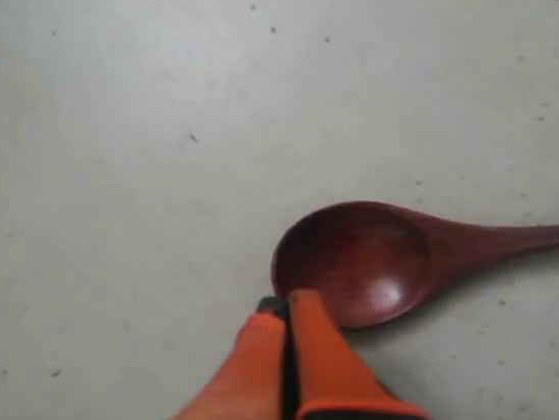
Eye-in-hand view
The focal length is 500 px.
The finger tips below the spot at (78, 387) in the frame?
No
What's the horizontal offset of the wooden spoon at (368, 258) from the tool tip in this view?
2.6 centimeters to the right
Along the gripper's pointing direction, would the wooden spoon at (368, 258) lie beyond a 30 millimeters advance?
Yes
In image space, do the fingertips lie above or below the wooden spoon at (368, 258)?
Below
